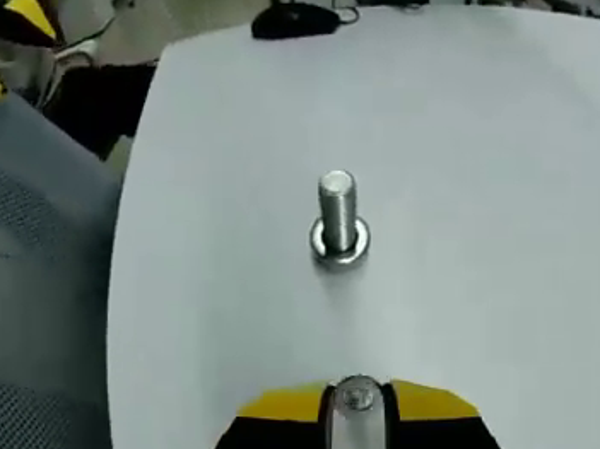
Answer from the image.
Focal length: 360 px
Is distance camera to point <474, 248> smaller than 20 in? Yes.
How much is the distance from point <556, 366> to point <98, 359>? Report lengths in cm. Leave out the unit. 32.7
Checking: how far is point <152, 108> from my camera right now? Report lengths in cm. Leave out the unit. 36.5
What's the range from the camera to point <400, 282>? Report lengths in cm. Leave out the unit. 21.9
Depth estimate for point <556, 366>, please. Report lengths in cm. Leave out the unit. 17.1
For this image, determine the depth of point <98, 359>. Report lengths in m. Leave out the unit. 0.240
